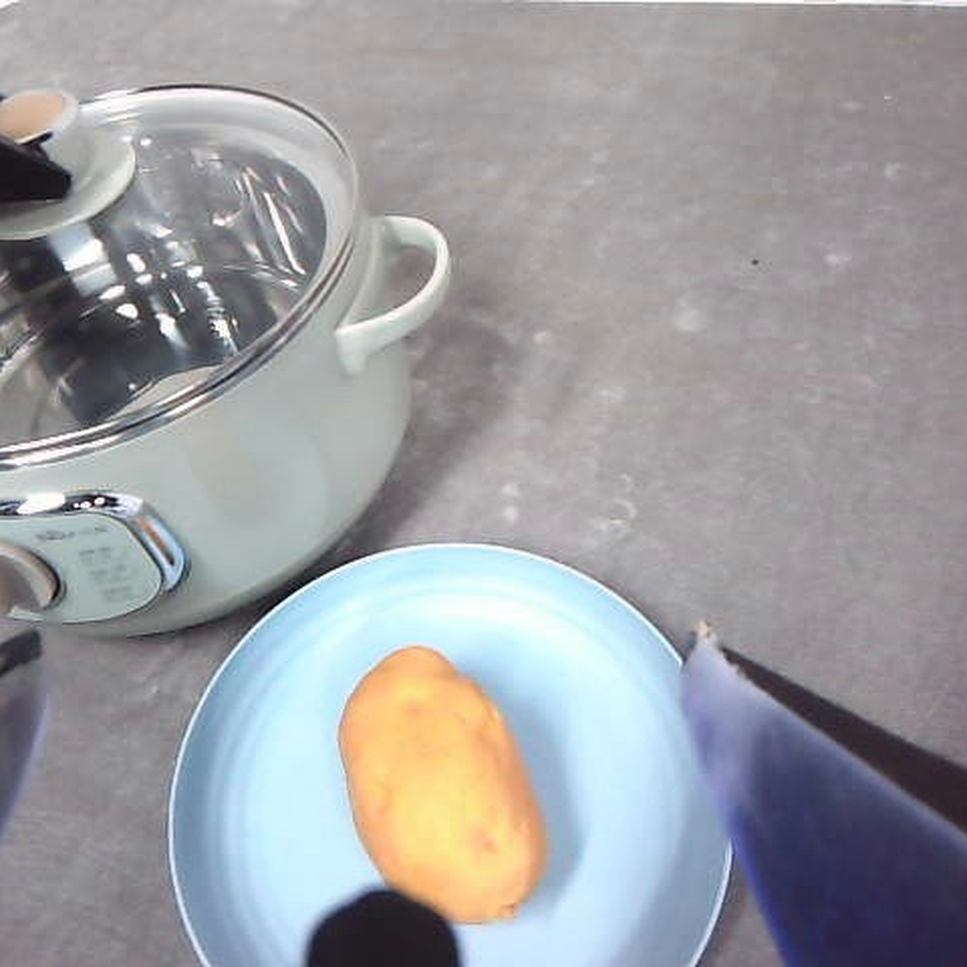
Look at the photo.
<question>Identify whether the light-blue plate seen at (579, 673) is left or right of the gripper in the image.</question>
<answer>right</answer>
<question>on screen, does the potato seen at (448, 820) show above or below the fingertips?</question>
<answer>below</answer>
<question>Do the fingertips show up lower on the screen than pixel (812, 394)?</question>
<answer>yes</answer>
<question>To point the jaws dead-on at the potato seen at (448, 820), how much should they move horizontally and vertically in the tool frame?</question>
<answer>right by 25 millimeters, then down by 131 millimeters</answer>
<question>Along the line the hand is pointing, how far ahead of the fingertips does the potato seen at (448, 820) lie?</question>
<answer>113 millimeters</answer>
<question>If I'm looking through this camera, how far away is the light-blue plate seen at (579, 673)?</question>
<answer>363 millimeters</answer>
